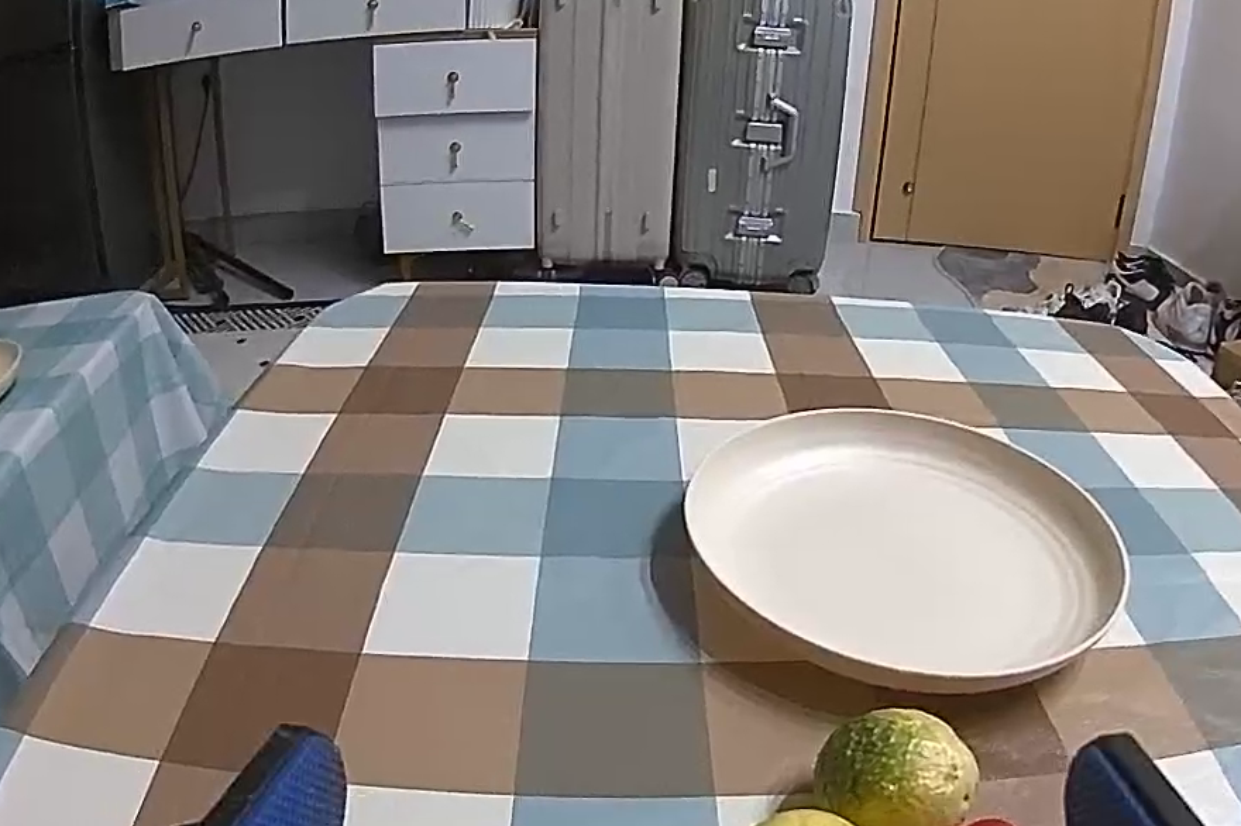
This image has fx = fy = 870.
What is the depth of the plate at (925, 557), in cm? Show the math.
Real size: about 23.1 cm
Edge pixels: (693, 476), (1110, 621)
Apparent size = sqrt((1110 - 693)^2 + (621 - 476)^2) = 441 px
Depth = focal length * real size / apparent size = 870 * 23.1 / 441 = 45.6 cm
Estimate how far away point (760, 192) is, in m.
2.26
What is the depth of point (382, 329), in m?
0.67
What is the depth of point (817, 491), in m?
0.49
